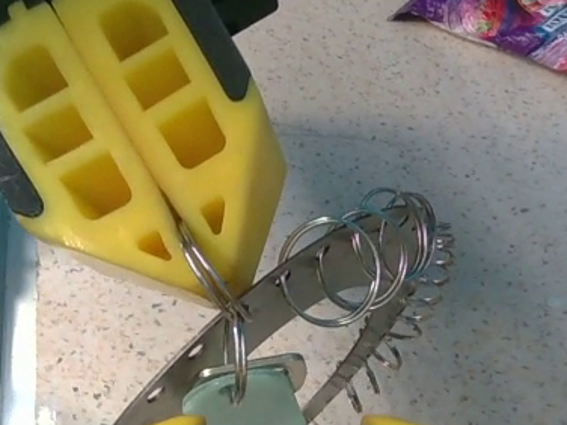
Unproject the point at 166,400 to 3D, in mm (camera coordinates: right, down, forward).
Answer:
(-23, 37, 116)

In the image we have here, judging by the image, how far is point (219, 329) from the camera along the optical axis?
0.114m

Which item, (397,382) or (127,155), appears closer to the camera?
(127,155)

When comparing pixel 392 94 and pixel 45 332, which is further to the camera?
pixel 392 94

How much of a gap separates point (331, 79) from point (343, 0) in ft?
0.344

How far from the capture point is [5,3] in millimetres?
111

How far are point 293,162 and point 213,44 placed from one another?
11.25 inches

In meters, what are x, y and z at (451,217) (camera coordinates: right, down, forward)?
(0.102, 0.003, 0.360)

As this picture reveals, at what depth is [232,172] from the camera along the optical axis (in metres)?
0.108

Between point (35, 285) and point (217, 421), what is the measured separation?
0.868 feet

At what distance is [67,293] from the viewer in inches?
13.29

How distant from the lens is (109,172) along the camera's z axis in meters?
0.108

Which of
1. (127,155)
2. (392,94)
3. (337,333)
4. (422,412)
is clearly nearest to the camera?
(127,155)

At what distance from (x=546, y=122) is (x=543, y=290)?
137 mm

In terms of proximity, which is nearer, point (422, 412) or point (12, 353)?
point (422, 412)

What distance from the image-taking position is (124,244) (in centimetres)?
10.7

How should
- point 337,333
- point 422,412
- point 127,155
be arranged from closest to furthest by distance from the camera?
point 127,155 < point 422,412 < point 337,333

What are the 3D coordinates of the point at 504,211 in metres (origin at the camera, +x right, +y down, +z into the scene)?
(0.135, 0.000, 0.362)

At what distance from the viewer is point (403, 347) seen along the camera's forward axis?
0.309 m

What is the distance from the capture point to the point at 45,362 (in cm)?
31.1

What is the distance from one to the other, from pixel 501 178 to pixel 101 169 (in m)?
0.321

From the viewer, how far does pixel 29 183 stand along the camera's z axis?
0.107 metres

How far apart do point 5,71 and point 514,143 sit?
1.167 feet
